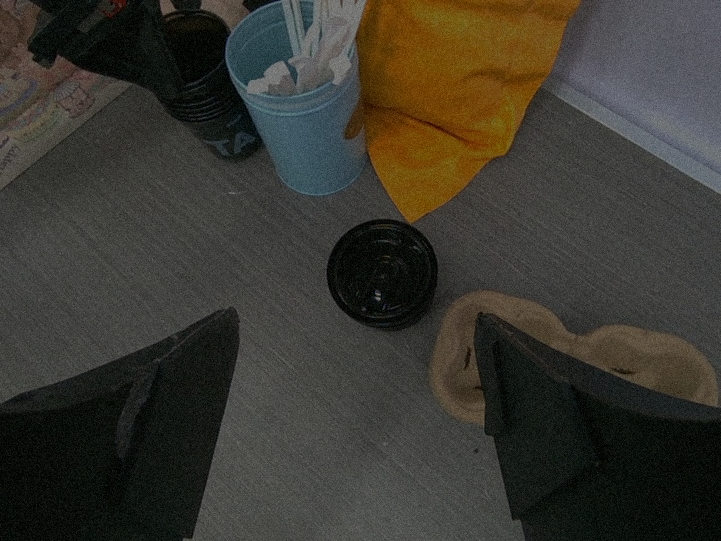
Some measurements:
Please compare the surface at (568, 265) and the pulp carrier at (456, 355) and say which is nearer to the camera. pulp carrier at (456, 355)
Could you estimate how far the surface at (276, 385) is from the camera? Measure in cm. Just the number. 42.2
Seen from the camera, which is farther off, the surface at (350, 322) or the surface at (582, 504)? surface at (350, 322)
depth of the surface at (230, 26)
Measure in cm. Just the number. 47.2
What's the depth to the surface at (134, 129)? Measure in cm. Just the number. 53.1
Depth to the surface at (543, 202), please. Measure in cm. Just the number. 46.2
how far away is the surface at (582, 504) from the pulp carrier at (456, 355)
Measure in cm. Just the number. 28.9
